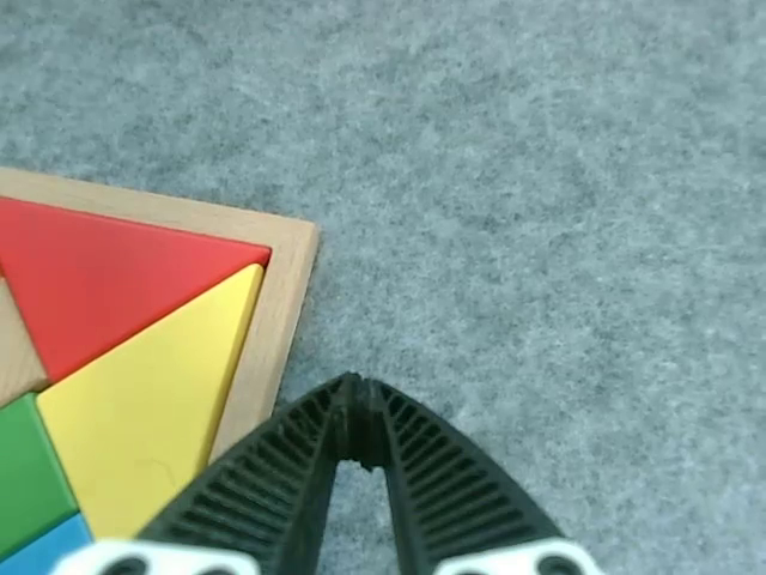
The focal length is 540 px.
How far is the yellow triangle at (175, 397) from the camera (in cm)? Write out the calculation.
True size ≈ 3.8 cm
Edge pixels: (136, 334), (209, 452)
Size in the image = √((209 − 136)² + (452 − 334)²) = 139 px
Distance from the camera = focal length × true size / size in the image = 540 × 3.8 / 139 = 14.8 cm
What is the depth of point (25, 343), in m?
0.148
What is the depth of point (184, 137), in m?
0.172
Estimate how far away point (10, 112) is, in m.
0.181
